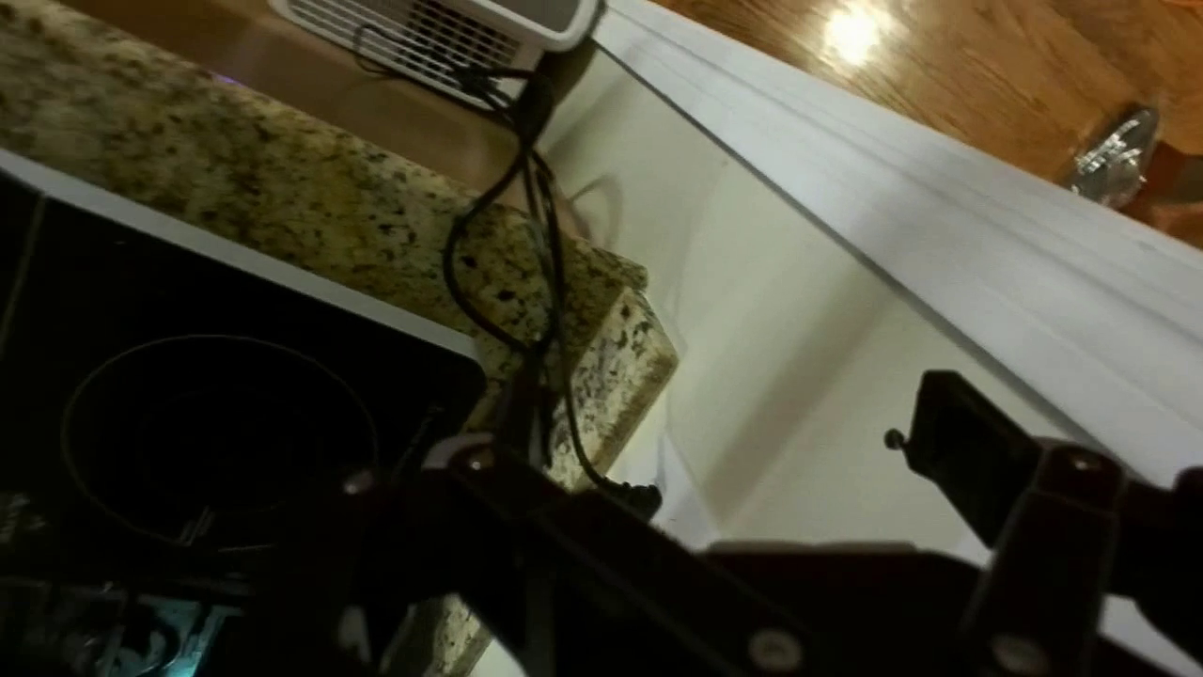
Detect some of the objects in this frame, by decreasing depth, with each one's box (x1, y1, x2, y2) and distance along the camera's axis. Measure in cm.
black power cable: [352, 24, 663, 519], 55.7 cm
black induction cooktop: [0, 151, 484, 606], 46.7 cm

